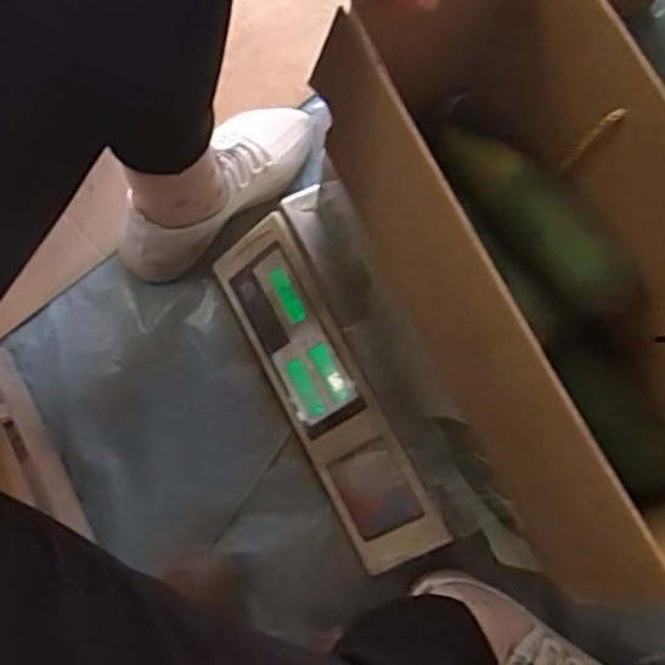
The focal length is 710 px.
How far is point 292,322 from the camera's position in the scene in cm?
67.8

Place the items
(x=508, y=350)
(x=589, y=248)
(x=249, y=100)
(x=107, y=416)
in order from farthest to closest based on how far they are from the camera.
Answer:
1. (x=249, y=100)
2. (x=107, y=416)
3. (x=589, y=248)
4. (x=508, y=350)

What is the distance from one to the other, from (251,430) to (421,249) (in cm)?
34.2

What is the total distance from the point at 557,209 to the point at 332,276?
219mm

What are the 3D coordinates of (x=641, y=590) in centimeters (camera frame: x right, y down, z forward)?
(14.9, 12.4, 35.0)

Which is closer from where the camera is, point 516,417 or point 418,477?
point 516,417

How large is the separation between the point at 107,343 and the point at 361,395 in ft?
0.850

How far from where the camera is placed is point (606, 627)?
2.199ft

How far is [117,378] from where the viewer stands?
69.6 centimetres

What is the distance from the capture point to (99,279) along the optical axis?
2.355 feet

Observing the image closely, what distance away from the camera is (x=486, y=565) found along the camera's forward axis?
666 millimetres

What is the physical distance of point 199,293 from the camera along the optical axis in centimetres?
71.7

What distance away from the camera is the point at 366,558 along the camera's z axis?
2.166ft

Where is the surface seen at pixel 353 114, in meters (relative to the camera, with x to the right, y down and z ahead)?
(0.012, -0.130, 0.418)

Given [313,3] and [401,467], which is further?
[313,3]

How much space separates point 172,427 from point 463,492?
0.938 feet

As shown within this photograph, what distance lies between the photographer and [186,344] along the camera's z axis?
706 millimetres

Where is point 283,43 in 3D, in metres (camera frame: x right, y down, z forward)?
(-0.057, -0.338, 0.813)

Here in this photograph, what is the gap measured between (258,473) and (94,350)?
20.1cm

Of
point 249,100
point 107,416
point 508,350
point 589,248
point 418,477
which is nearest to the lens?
point 508,350

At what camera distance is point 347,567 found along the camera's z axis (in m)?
0.661

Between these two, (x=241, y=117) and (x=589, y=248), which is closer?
(x=589, y=248)

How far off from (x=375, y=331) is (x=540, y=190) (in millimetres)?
184
